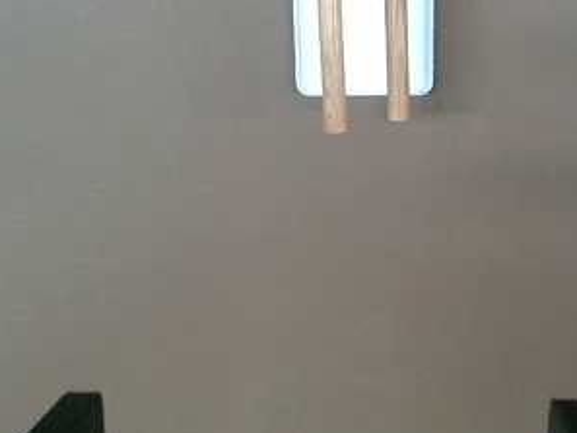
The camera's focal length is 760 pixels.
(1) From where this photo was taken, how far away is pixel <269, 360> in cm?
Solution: 67.4cm.
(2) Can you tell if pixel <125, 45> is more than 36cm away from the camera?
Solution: Yes.
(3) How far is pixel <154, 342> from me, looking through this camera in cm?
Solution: 68.4cm.
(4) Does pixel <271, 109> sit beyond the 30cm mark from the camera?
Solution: Yes.
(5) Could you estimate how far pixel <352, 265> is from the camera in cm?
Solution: 63.3cm.
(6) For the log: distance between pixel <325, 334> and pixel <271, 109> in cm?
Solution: 20.1cm.
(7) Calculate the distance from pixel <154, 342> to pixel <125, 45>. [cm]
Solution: 25.8cm.
